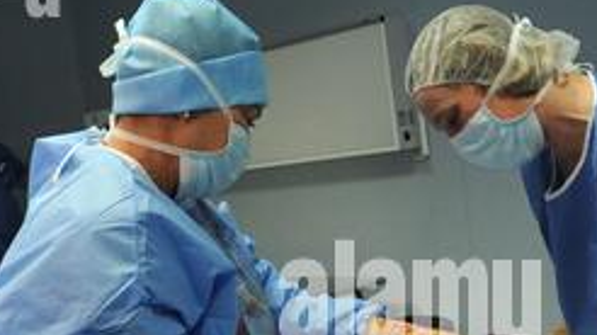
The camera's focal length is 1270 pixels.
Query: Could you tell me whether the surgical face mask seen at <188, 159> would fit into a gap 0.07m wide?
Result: No
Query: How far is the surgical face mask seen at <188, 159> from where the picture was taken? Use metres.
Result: Maybe 1.85m.
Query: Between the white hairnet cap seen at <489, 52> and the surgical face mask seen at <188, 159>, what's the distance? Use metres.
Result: 0.49m or so.
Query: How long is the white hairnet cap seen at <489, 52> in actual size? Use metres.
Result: I'd put the white hairnet cap seen at <489, 52> at 0.26m.
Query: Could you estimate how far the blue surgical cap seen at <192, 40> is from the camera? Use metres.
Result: It's roughly 1.81m from the lens.
